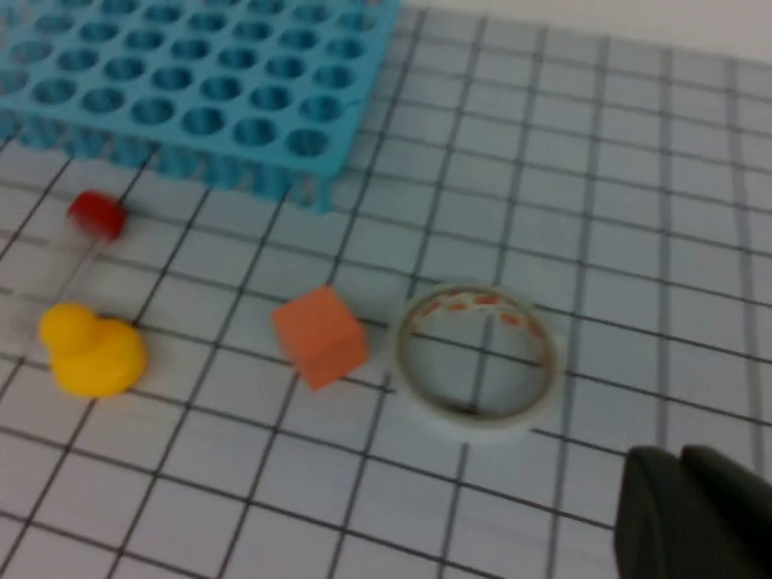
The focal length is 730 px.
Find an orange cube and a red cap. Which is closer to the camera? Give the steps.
Orange cube: pixel (322, 338), depth ~ 37.3 cm
Red cap: pixel (98, 214), depth ~ 44.4 cm
Comparison: 37.3 < 44.4
Closer to the camera: orange cube
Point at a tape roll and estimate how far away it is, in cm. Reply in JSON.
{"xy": [465, 425], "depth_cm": 36.8}
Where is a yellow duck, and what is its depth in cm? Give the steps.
Position in the image: (98, 355)
Opposite edges: (77, 304), (111, 395)
Size in the image = sqrt((111 - 77)**2 + (395 - 304)**2) = 97 px
True size ~ 5.0 cm
Depth = focal length * true size / size in the image = 730 * 5.0 / 97 = 37.6 cm
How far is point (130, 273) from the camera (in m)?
0.443
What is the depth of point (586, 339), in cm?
42.4
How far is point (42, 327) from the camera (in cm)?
37.1
